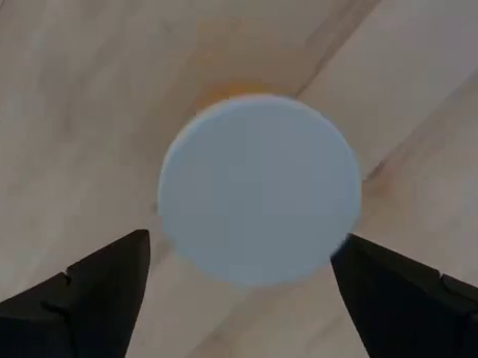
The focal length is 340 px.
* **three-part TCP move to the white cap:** 0.000 metres right, 0.028 metres up and 0.023 metres back
